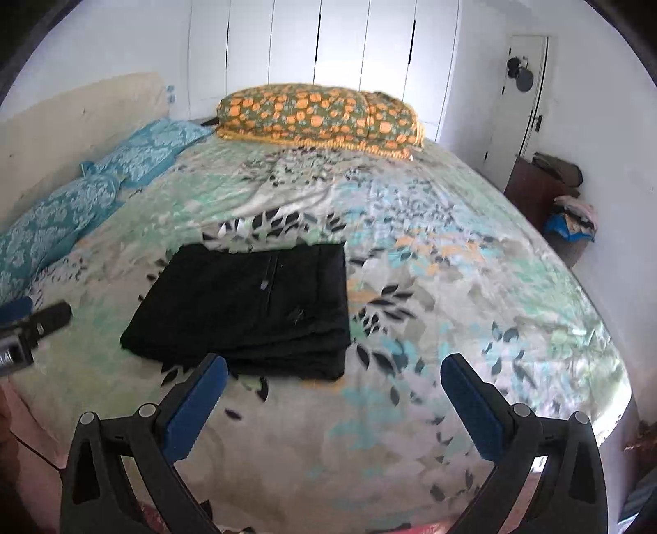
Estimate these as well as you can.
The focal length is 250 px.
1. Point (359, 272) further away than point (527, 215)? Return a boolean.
false
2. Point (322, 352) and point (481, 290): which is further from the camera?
Point (481, 290), I'd say.
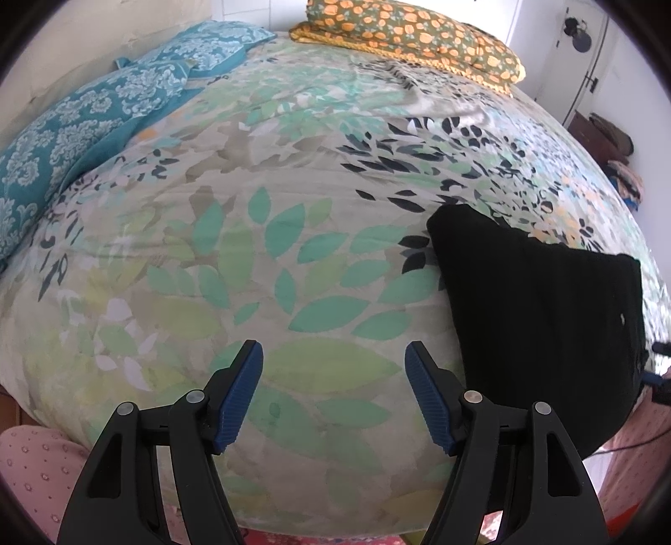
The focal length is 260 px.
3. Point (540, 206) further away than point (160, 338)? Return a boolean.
true
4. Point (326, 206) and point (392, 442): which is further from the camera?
Point (326, 206), I'd say.
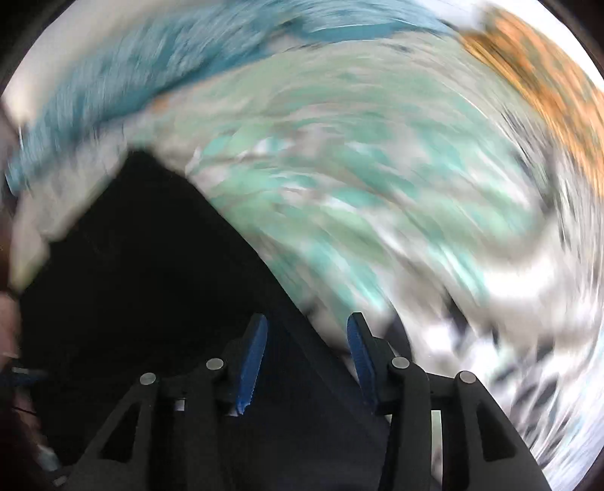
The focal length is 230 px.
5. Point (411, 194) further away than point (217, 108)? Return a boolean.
false
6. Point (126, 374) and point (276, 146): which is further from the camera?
Point (276, 146), I'd say.
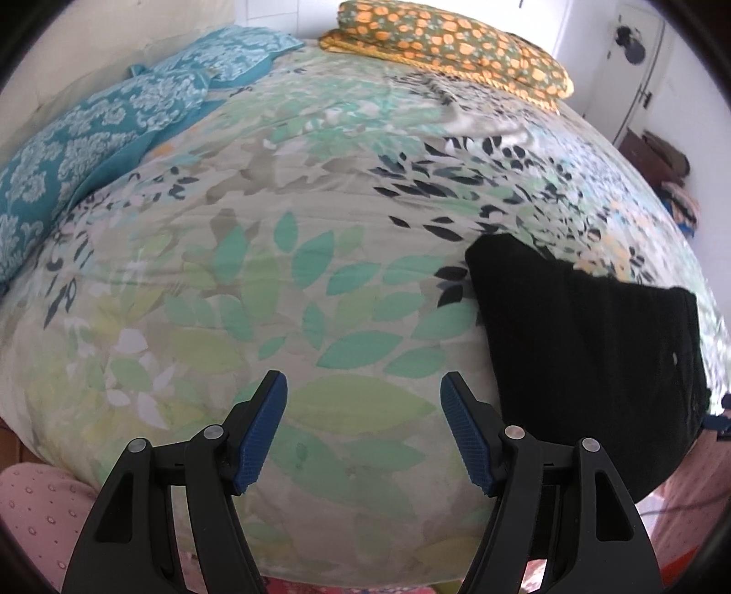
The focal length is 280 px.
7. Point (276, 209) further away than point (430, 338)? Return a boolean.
true
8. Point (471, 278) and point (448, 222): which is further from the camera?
Point (448, 222), I'd say.
